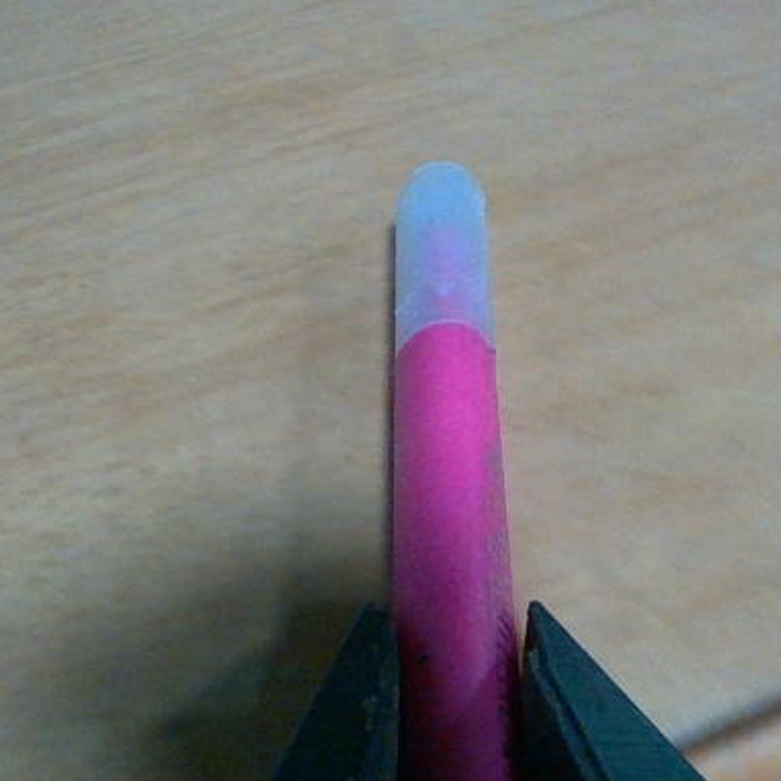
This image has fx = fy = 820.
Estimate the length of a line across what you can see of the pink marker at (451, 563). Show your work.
Physical size: about 1.4 cm
Edges: (394, 563), (509, 563)
Size in pixels = 509 - 394 = 115 px
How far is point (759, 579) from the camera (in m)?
0.120
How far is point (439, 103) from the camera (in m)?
0.182
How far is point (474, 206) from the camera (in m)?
0.135
